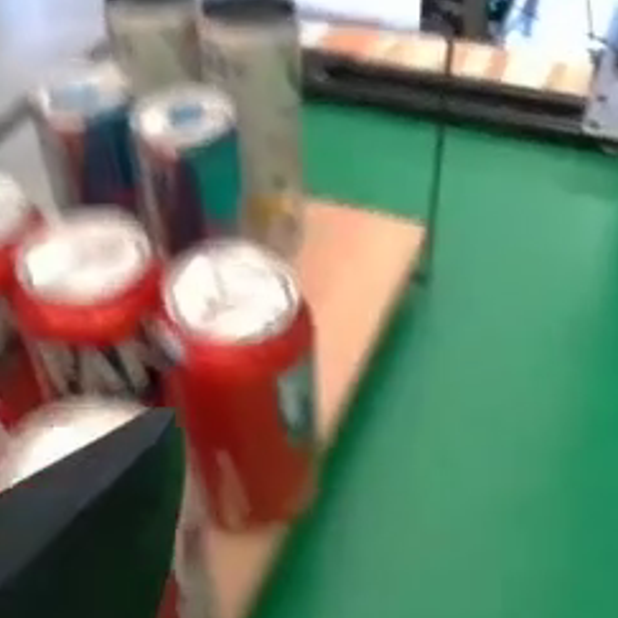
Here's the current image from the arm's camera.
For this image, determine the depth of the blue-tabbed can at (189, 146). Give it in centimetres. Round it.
40 cm
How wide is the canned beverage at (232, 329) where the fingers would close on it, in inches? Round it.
2 in
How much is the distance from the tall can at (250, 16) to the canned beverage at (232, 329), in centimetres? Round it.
23 cm
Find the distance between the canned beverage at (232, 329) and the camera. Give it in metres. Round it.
0.31 m
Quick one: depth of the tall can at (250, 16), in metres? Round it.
0.46 m
